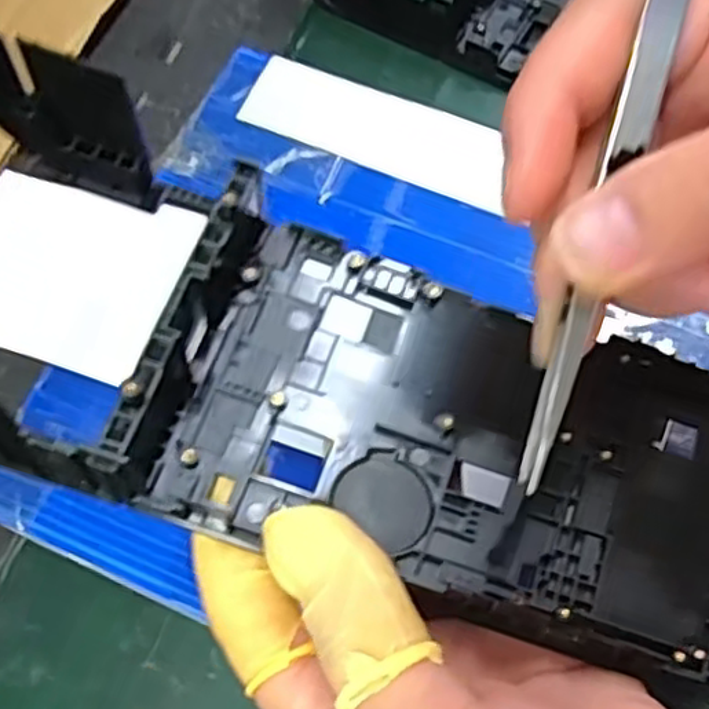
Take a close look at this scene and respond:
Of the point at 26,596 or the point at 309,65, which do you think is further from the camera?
the point at 309,65

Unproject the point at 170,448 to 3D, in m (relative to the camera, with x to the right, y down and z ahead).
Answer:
(-0.038, 0.021, 0.177)

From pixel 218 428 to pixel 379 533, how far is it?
41mm

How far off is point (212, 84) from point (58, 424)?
13.6cm

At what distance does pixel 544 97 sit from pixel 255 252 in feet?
0.26

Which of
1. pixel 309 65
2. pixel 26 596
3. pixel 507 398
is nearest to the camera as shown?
pixel 507 398

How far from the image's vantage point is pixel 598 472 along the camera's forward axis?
0.598 feet

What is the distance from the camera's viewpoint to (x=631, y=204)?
145 mm

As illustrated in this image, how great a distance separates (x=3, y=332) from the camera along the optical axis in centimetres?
29.7

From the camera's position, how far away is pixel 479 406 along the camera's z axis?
0.619 feet

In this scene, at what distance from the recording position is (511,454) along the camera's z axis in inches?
7.25

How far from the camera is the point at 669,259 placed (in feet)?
0.48

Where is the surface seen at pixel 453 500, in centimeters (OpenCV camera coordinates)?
(2.2, 3.3, 17.7)

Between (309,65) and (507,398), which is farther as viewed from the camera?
(309,65)

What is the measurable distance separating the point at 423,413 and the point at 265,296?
0.04 meters

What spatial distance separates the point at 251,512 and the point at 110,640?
0.11m

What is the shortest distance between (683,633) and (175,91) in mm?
267

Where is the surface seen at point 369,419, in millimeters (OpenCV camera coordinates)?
(4, 16, 185)

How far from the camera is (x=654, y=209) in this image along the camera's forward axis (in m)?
0.14

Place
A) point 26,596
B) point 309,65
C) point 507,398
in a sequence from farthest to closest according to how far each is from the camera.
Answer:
point 309,65 → point 26,596 → point 507,398

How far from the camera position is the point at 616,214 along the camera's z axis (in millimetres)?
146

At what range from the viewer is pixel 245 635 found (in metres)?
0.16
